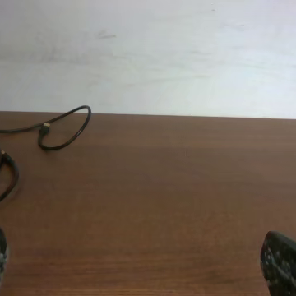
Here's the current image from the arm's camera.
Operator: which of the spot at pixel x=165, y=209 and the spot at pixel x=184, y=39 does the camera see from farther away
Robot: the spot at pixel x=184, y=39
Operator: Looking at this photo, is the spot at pixel x=31, y=258 farther from the camera than the spot at pixel x=290, y=121?
Robot: nope
Operator: Depth of the spot at pixel x=95, y=15 from the viewer?
Robot: approximately 520 mm
Operator: How far back from the lens is the spot at pixel x=216, y=141?
Robot: approximately 536 mm
